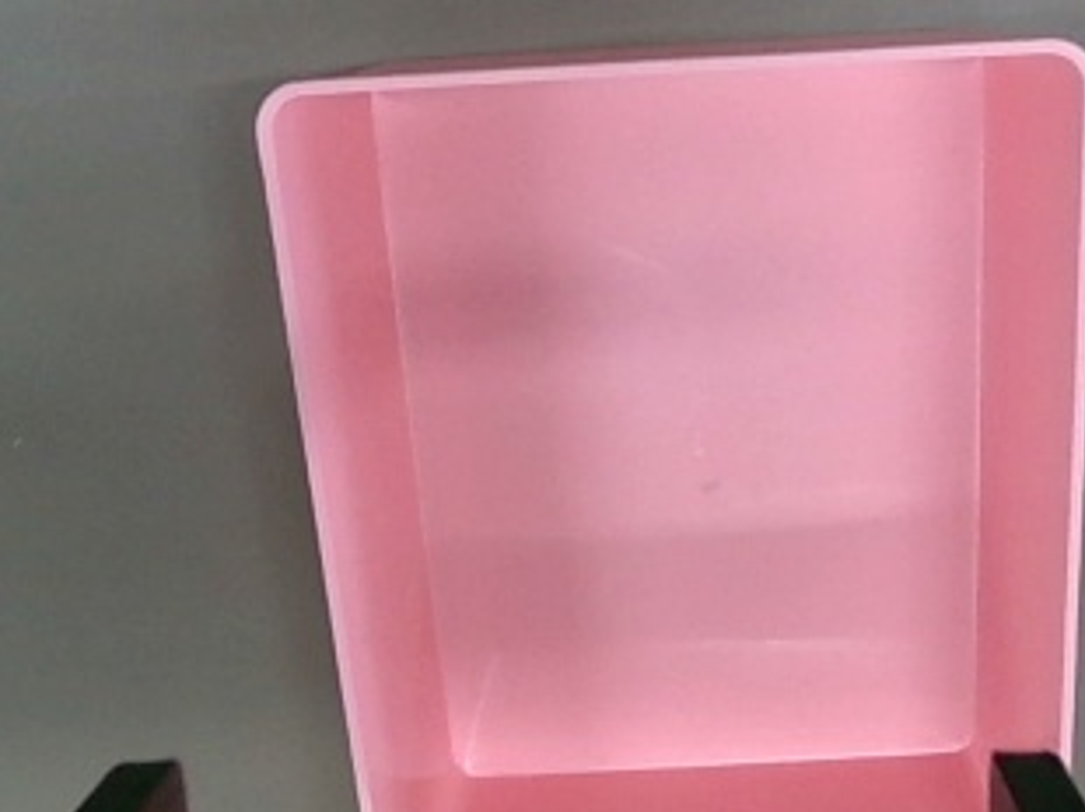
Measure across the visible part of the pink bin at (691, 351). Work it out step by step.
Actual size ~ 24.4 cm
Edges: (319, 528), (1081, 489)
Size in pixels = sqrt((1081 - 319)**2 + (528 - 489)**2) = 763 px
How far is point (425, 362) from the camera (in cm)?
51.5
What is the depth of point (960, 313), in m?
0.509
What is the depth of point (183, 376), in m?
0.516
